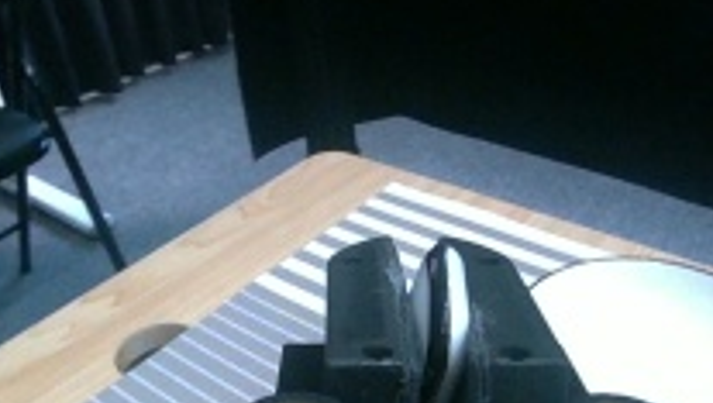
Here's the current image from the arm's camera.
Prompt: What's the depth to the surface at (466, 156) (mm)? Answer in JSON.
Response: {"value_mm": 1808}

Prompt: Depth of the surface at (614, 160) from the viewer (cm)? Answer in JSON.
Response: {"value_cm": 140.7}

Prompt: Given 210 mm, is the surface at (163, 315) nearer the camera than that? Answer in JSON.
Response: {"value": false}

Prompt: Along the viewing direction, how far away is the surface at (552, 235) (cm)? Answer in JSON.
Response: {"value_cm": 50.1}

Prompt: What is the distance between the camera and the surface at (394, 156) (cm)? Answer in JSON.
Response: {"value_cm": 183.2}

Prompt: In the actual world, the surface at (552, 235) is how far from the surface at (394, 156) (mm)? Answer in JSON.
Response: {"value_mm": 1338}

